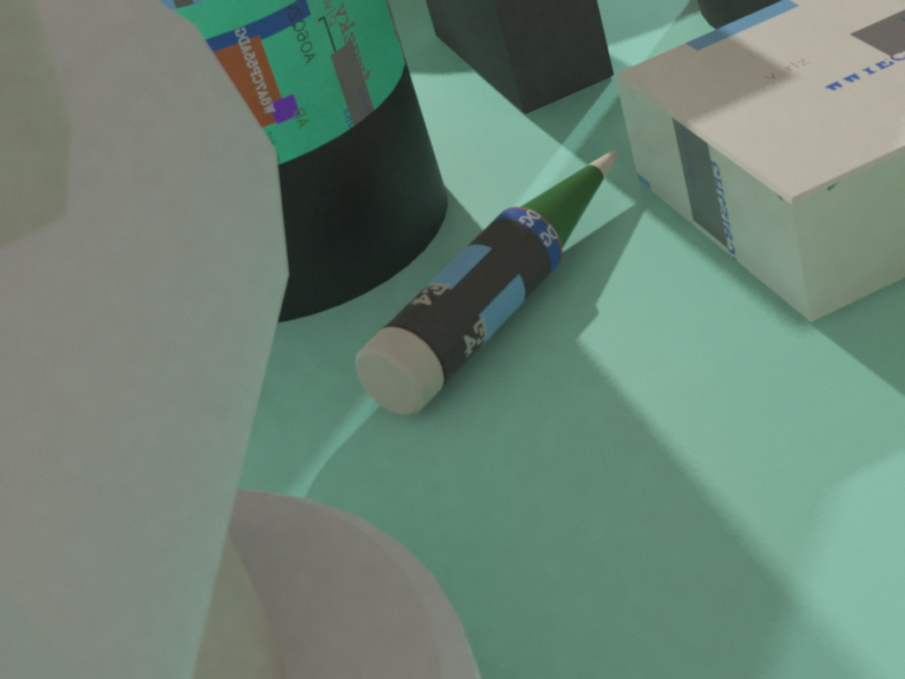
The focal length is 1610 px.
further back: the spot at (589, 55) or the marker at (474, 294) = the spot at (589, 55)
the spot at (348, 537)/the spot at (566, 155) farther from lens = the spot at (566, 155)
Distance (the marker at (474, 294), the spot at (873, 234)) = 3.3 in
